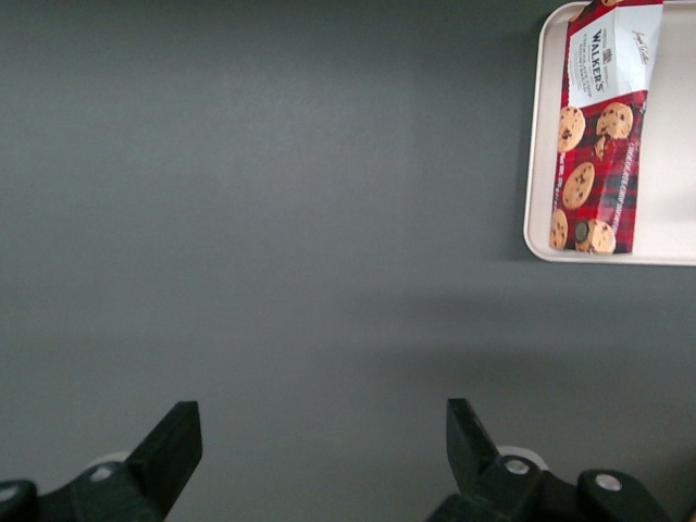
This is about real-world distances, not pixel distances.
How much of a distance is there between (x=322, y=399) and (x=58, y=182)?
0.407m

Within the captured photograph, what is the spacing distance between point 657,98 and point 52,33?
660 millimetres

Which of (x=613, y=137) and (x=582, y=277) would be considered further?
(x=582, y=277)

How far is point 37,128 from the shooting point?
1.592 ft

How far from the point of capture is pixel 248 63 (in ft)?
1.509

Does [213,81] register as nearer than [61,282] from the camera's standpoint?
Yes

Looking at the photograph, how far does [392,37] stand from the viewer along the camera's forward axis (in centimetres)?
44.7

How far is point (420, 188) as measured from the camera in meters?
0.470

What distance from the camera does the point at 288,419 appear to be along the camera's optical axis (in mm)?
524

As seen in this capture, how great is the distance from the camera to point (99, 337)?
1.718ft

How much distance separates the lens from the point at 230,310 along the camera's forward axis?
0.506 meters

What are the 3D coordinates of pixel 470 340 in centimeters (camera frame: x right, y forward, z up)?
(14.0, 49.3, -8.7)

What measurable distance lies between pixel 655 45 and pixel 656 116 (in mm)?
106

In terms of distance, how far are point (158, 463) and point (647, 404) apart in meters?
0.560

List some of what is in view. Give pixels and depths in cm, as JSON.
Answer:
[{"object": "cream-white rectangular tray", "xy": [535, 195], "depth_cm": 46.4}]

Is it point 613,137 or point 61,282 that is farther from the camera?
point 61,282

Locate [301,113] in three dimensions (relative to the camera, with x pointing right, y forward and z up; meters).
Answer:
(-0.054, 0.465, 0.169)

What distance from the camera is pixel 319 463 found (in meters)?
0.531
